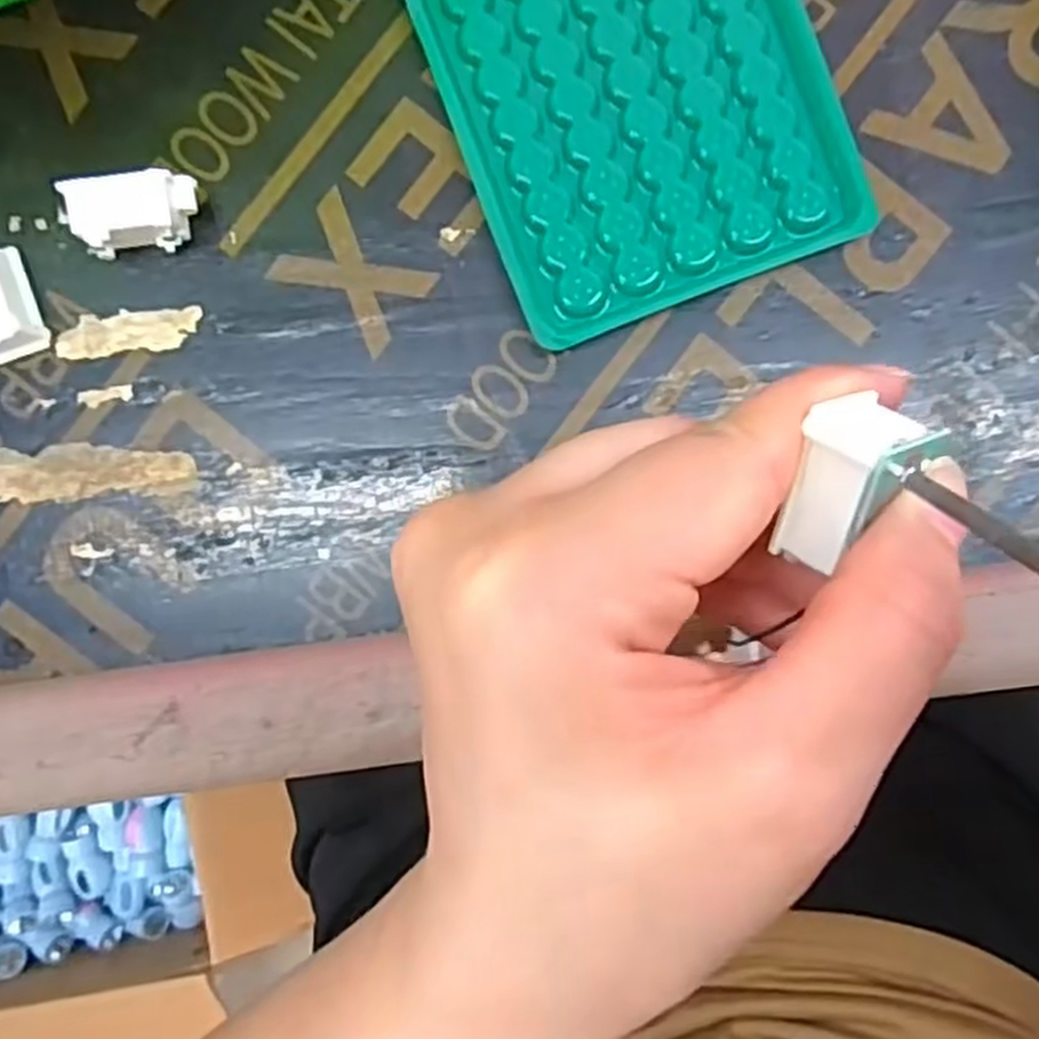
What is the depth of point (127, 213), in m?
0.211
